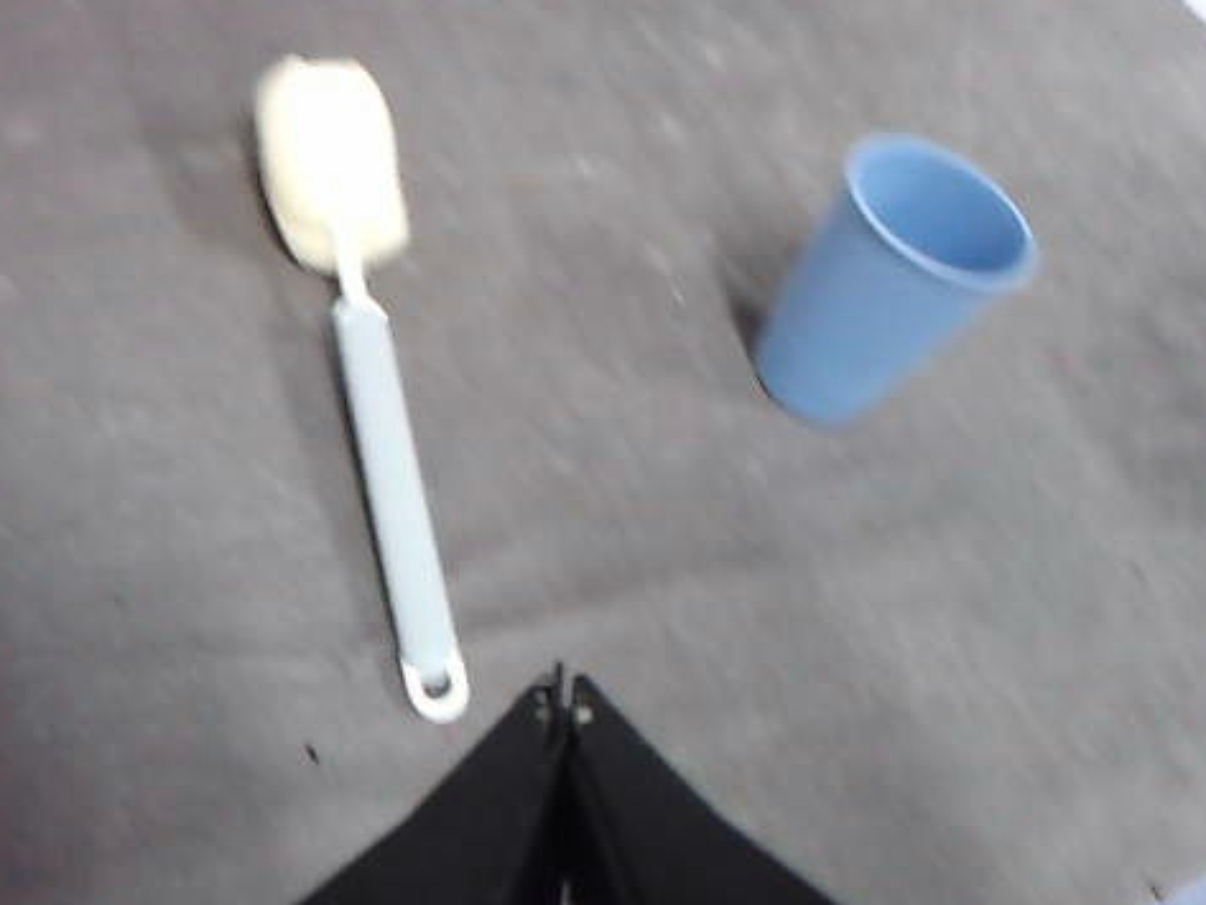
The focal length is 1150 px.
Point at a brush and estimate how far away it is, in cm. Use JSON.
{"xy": [378, 414], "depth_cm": 41.5}
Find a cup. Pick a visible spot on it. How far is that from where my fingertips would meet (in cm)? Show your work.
Where the fingertips would meet: pixel (561, 714), depth: about 13.3 cm
Cup: pixel (888, 284), depth: about 43.6 cm
Forward = object depth - fingertip depth = 43.6 - 13.3 = 30.3 cm
Right of the fingertips: about 12.3 cm
Down from the fingertips: about -10.1 cm
Total distance = sqrt(forward^2 + right^2 + down^2) = sqrt(30.3^2 + 12.3^2 + (-10.1)^2) = 34.2 cm
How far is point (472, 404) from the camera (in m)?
0.465
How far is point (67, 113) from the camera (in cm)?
48.3
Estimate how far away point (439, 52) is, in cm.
59.7
